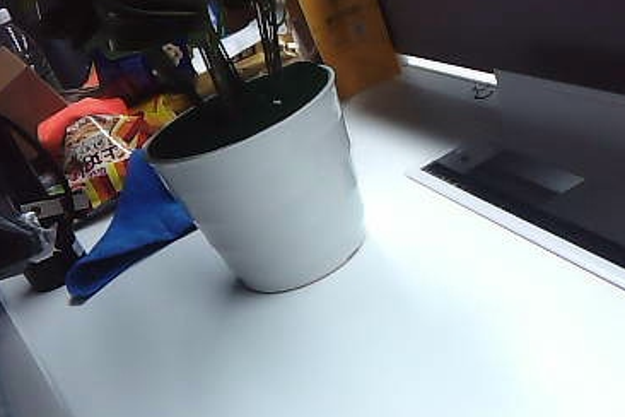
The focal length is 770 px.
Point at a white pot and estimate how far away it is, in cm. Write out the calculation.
Position in the image: (275, 199)
Opposite edges: (203, 234), (349, 155)
Size in the image = sqrt((349 - 203)^2 + (234 - 155)^2) = 166 px
Physical size ≈ 11.5 cm
Distance = focal length * physical size / size in the image = 770 * 11.5 / 166 = 53.3 cm
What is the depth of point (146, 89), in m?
0.863
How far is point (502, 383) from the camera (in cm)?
44.6
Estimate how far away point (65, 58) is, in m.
1.036
